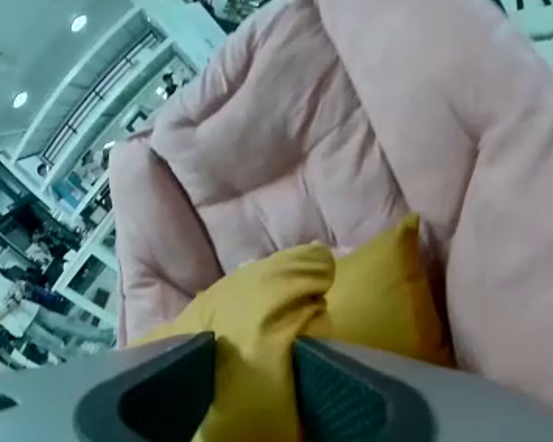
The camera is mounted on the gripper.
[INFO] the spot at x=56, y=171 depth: 1635 millimeters.
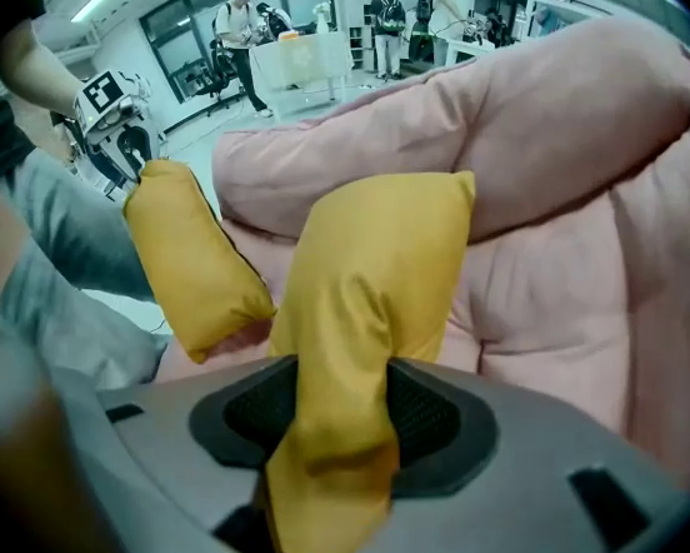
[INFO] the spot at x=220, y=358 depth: 253 millimeters.
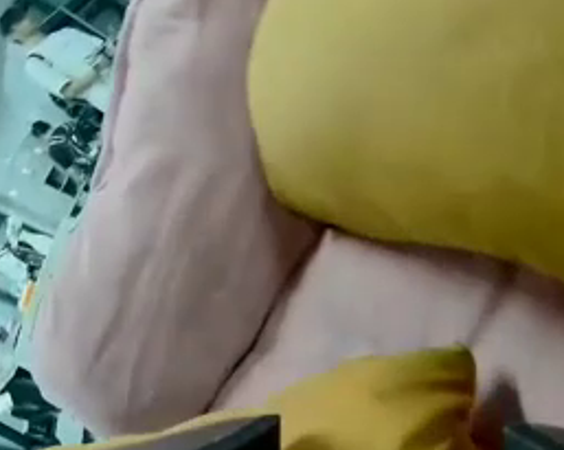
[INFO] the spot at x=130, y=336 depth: 223 millimeters.
